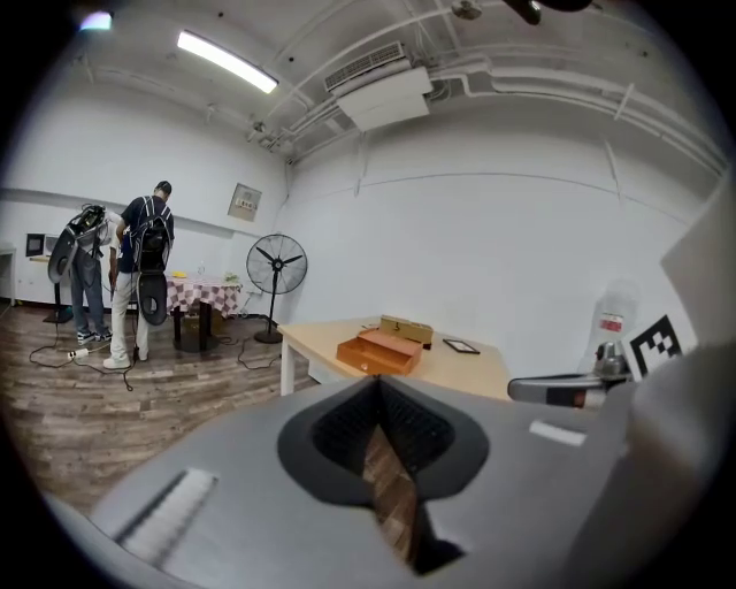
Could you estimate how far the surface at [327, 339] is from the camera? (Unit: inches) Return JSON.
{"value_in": 29.1}
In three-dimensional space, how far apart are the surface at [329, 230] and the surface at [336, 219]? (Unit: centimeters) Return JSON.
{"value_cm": 16.5}
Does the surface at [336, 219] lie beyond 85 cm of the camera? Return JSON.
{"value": true}
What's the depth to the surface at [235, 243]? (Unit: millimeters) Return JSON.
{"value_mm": 2297}
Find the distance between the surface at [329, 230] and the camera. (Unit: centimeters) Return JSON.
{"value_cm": 204.0}
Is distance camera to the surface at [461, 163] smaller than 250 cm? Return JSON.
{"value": true}
